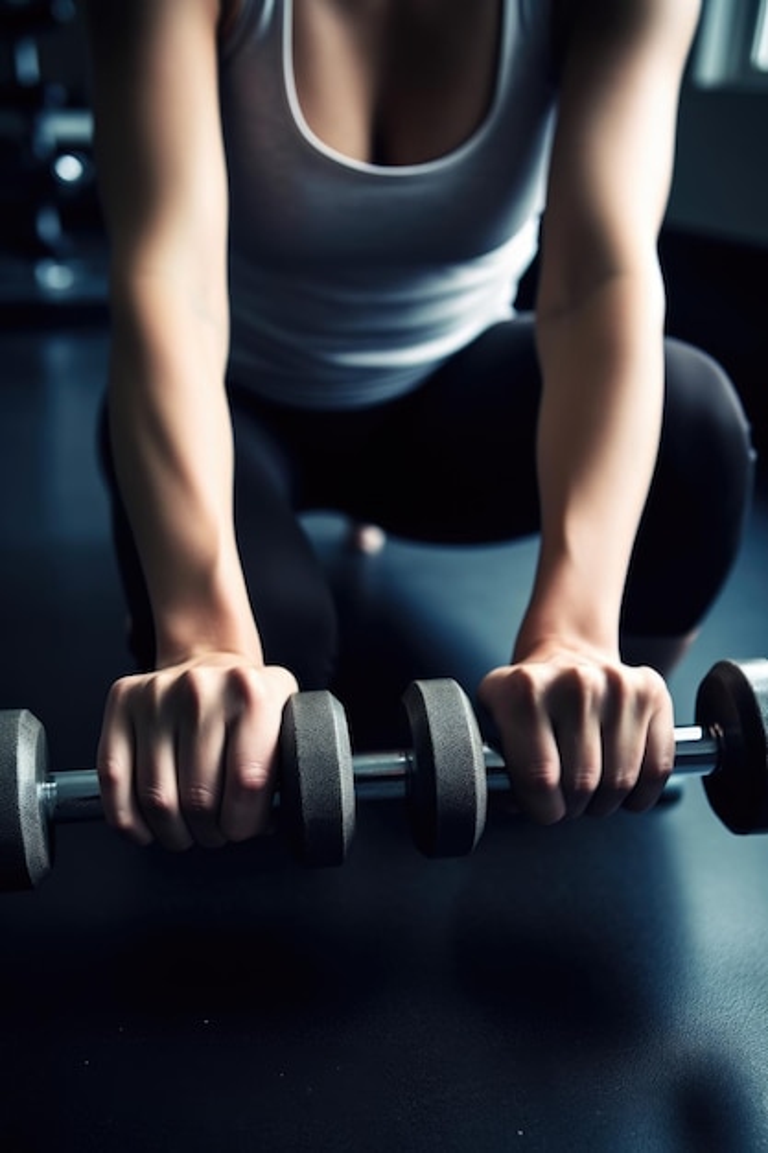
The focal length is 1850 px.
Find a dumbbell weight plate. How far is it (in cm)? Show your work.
Position in the image: (444, 770)
Edge pixels: (437, 680), (452, 855)
Size in the image = sqrt((452 - 437)**2 + (855 - 680)**2) = 176 px
Physical size ~ 10.5 cm
Depth = focal length * physical size / size in the image = 1850 * 10.5 / 176 = 110.4 cm
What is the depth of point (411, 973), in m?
1.285
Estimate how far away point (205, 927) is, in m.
1.334
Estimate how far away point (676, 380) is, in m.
1.459
